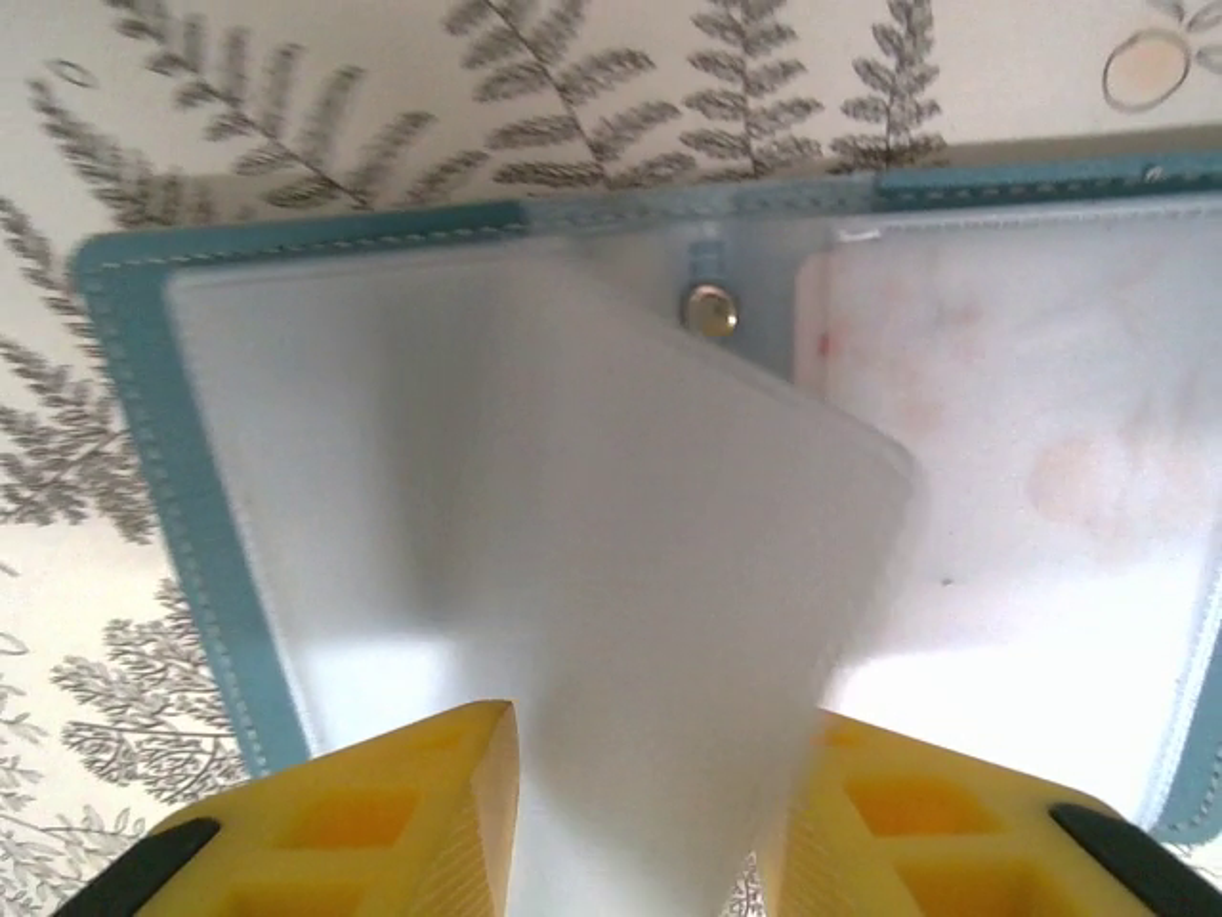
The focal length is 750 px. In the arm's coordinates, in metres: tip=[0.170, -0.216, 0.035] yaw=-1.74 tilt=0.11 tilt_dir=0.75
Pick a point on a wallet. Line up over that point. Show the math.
Wallet: at (464, 459)
Where the gripper would land: (636, 686)
Error right in the image ≈ -0.024 m
Error up in the image ≈ 0.029 m
Image right, in the arm's axes = (cos(yaw), sin(yaw)) = (cos(-1.74), sin(-1.74)) = (-0.168, -0.986)
Image up, in the arm's axes = (-sin(yaw), cos(yaw)) = (0.986, -0.168)
Move = error right · image right + error up · image up = -0.024 · (-0.168, -0.986) + 0.029 · (0.986, -0.168) = (0.033, 0.019) m
New position = tip + move = (0.170, -0.216) + (0.033, 0.019) = (0.203, -0.197) m
Distance to move = √(0.033² + 0.019²) = 0.038 m
Lined up already (within 0.02 m)? 0.038 ≥ 0.02, so no
